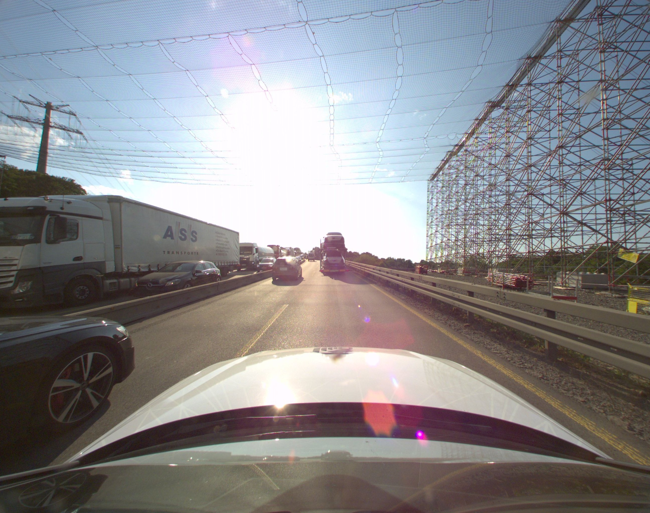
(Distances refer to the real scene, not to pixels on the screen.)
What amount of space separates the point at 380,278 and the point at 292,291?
6591 mm

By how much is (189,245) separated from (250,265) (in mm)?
13419

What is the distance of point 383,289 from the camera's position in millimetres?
11298

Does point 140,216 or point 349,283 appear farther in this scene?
point 349,283

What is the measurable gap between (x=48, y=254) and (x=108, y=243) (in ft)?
6.59

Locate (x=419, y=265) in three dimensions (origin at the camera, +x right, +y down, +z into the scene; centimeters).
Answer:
(926, 104, 2503)

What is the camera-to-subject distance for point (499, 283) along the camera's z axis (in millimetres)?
13703

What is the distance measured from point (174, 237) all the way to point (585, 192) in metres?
23.4

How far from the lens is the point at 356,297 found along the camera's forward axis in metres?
9.32

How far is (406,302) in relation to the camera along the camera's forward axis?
8.01 metres

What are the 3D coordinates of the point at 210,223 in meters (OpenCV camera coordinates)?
(-8.55, -2.25, 17.51)

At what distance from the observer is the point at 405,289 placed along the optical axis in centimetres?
1129

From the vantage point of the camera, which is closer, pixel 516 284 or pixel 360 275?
pixel 516 284

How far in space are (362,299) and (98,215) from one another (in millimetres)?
10009

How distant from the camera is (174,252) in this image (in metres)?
13.1

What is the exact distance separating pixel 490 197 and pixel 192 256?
26479 millimetres

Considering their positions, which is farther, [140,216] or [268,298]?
[140,216]

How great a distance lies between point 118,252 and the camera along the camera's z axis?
9.64 m

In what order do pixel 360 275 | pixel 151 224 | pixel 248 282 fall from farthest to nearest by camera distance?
pixel 360 275 → pixel 248 282 → pixel 151 224

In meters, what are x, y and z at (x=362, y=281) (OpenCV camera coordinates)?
(2.09, 1.63, 15.18)

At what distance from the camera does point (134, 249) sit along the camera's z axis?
33.9 ft

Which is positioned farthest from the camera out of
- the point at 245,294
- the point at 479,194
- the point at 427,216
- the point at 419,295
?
the point at 427,216

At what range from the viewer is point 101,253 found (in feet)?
29.2
